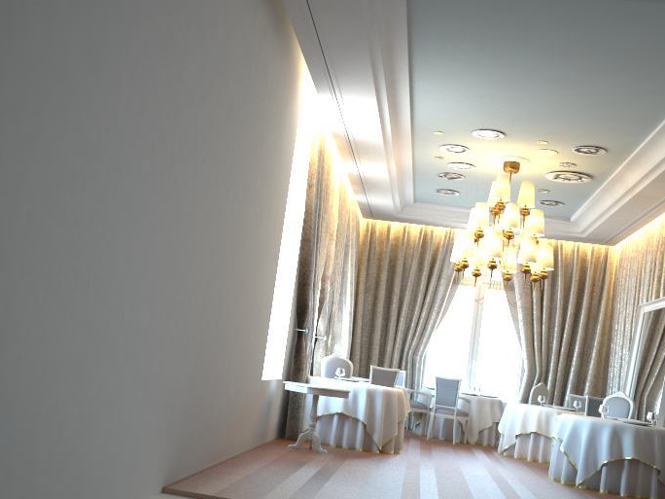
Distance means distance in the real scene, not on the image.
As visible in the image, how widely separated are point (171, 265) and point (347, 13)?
2990mm

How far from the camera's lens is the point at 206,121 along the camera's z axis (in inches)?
246

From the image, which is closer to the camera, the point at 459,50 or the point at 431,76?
the point at 459,50

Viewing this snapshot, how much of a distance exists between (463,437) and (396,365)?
88.1 inches

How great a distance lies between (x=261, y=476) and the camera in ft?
24.7

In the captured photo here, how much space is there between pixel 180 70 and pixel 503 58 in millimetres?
4329

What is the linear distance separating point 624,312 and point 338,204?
5949 millimetres

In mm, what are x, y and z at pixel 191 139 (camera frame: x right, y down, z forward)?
(-980, -760, 5927)

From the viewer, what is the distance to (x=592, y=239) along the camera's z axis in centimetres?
1673

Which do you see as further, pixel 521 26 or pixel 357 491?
pixel 521 26

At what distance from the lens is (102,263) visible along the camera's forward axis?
4.58 metres

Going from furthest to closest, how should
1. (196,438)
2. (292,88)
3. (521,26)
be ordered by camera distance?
(292,88), (521,26), (196,438)

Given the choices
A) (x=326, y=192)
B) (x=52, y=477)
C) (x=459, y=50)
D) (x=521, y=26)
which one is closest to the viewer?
(x=52, y=477)

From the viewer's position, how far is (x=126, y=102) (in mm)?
4659

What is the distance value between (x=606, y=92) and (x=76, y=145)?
6881 mm

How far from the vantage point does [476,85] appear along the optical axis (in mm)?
9677

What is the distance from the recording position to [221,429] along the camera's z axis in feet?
26.0

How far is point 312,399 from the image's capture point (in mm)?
11404

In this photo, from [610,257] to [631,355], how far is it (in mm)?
3804

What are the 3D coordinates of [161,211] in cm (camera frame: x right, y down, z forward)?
(-109, -24, 548)

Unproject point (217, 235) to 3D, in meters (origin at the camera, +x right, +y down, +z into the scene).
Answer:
(-0.94, -0.11, 6.95)

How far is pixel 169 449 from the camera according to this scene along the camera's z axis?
630 centimetres

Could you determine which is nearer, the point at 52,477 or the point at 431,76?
the point at 52,477
